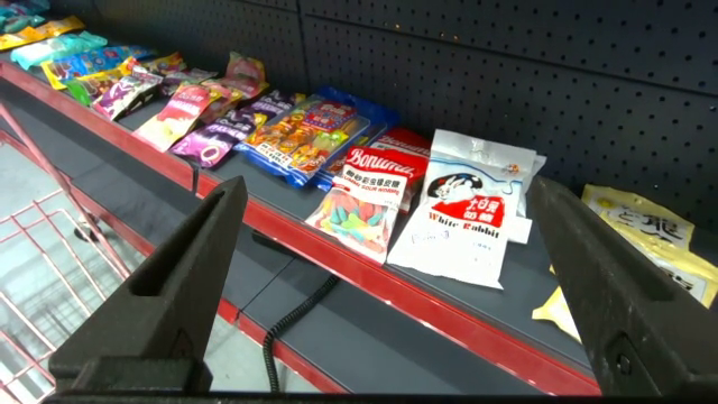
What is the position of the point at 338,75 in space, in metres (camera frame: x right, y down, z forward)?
(-0.040, -0.240, 0.704)

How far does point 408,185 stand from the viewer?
0.50 m

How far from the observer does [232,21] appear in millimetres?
782

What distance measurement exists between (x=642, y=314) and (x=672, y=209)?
0.58m

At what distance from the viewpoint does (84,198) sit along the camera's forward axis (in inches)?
45.46

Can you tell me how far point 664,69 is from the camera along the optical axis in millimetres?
426

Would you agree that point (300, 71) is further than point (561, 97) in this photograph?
Yes

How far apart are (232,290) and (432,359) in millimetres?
491

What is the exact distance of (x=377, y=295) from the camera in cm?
46.6

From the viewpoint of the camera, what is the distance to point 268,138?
60.7 cm

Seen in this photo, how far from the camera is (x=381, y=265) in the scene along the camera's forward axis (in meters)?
0.45

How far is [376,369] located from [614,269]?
2.446ft

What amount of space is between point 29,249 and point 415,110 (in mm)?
1238

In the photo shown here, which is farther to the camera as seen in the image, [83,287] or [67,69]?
[83,287]

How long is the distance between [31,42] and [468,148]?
1254mm

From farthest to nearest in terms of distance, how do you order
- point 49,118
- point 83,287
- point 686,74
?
point 49,118 → point 83,287 → point 686,74

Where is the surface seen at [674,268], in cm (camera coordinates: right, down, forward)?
(35.7, 7.6, 41.9)

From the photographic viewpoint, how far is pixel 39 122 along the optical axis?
1.43 metres

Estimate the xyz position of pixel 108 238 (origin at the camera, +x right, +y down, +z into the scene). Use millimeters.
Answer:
(-796, 117, 1168)

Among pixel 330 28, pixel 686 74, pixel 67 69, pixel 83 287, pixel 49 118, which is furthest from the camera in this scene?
pixel 49 118

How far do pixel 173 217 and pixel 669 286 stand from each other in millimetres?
1152

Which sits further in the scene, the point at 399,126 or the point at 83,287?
the point at 83,287

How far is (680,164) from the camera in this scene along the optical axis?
0.48m
